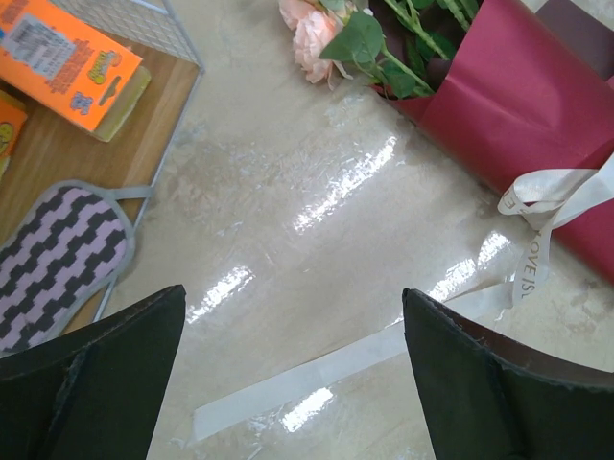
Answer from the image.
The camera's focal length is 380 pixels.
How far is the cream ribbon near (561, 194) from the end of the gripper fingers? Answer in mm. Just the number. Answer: 245
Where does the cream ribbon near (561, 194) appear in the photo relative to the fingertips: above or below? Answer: above
